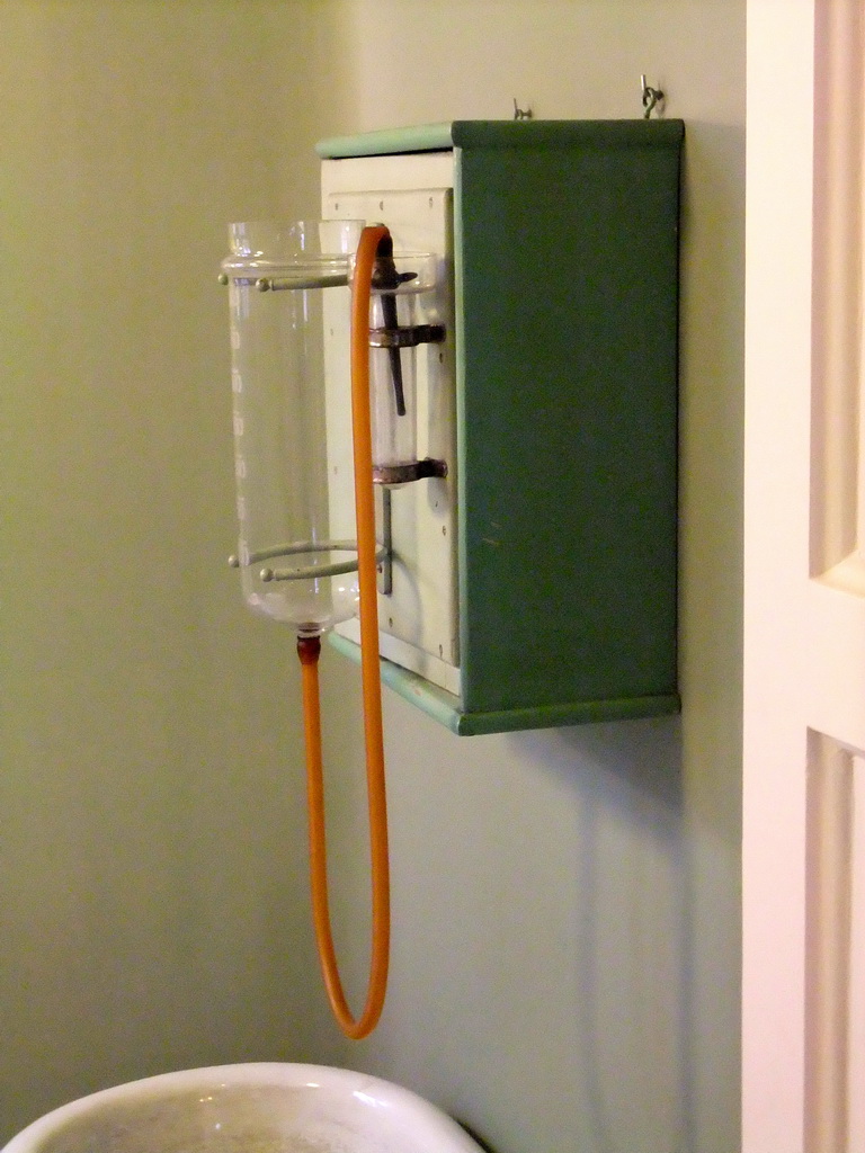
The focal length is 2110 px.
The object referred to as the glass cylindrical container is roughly 0.29 m long.
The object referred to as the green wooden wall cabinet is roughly 0.37 m long.
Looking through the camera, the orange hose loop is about 1.39 m away.
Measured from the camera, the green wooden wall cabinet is 1.31 m away.
